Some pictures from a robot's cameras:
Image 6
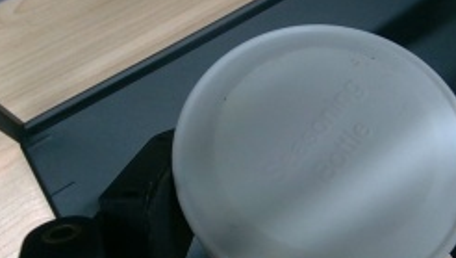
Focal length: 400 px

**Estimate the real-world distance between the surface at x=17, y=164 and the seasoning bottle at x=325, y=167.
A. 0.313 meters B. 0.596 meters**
A. 0.313 meters

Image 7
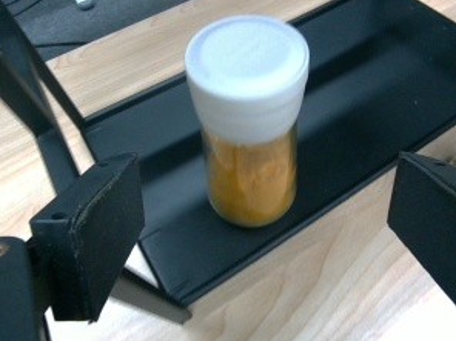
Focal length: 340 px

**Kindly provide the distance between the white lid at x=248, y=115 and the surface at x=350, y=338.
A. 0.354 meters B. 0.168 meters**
B. 0.168 meters

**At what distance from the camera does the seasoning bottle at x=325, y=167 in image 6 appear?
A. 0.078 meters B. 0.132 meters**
A. 0.078 meters

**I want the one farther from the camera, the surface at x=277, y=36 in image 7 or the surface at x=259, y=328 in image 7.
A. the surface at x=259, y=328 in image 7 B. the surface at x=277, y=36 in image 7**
A. the surface at x=259, y=328 in image 7

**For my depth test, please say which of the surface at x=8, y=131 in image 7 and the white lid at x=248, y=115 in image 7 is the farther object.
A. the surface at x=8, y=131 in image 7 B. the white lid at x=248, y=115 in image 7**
A. the surface at x=8, y=131 in image 7

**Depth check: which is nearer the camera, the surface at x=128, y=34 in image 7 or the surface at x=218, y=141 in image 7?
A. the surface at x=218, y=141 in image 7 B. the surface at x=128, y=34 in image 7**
A. the surface at x=218, y=141 in image 7

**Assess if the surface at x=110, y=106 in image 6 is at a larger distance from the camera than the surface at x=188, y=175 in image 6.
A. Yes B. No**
A. Yes

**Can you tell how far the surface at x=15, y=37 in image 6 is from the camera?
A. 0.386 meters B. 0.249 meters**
A. 0.386 meters

